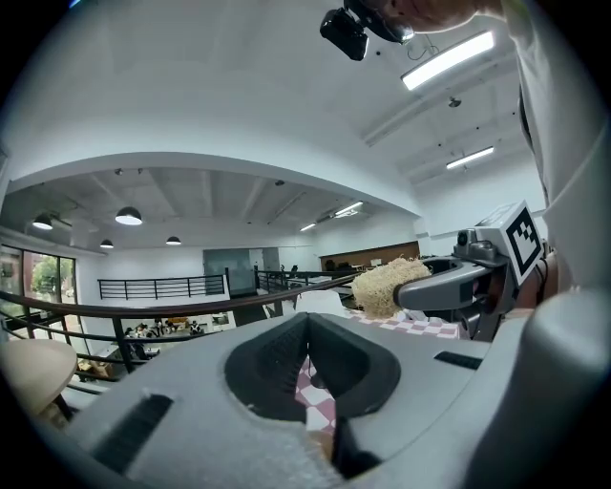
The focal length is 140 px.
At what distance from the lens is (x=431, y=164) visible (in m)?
2.95

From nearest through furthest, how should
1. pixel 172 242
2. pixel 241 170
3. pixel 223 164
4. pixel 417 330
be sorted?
pixel 417 330 → pixel 223 164 → pixel 241 170 → pixel 172 242

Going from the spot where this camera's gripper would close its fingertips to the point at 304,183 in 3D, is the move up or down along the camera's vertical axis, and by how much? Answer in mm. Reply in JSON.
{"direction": "up", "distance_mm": 762}

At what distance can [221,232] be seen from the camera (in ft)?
18.52

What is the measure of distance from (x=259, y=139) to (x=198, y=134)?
59.0 centimetres

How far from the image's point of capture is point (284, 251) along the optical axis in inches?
255.79

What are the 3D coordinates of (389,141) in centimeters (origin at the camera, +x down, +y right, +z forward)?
(-225.9, 187.6, 258.4)

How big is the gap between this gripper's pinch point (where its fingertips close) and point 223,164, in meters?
1.47

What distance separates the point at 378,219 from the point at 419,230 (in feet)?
5.48

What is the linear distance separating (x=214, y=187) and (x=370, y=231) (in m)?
5.83

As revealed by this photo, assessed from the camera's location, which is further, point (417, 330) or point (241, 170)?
point (241, 170)

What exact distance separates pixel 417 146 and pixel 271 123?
3.53m

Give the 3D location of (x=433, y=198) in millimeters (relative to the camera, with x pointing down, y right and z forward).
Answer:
(-1429, 4160, 3652)

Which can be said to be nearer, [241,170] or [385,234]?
[241,170]

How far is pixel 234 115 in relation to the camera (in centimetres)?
113.7

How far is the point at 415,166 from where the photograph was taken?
310.1 centimetres

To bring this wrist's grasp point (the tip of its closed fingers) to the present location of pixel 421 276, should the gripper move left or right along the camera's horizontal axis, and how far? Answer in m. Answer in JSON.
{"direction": "right", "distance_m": 0.113}

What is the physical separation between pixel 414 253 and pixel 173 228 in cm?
912.0

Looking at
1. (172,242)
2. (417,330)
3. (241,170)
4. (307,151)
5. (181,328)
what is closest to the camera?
(417,330)

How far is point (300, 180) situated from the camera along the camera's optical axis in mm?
1587

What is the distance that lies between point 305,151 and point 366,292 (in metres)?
1.84

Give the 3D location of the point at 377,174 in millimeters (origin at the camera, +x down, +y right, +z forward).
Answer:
(-1358, 1439, 2550)

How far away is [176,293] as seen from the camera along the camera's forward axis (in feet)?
15.19

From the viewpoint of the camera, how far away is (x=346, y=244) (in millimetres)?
6359

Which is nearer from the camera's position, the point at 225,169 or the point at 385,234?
the point at 225,169

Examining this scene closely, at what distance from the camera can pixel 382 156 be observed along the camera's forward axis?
2881mm

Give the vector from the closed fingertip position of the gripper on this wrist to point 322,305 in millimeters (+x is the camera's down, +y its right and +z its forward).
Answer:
(146, 45, 323)
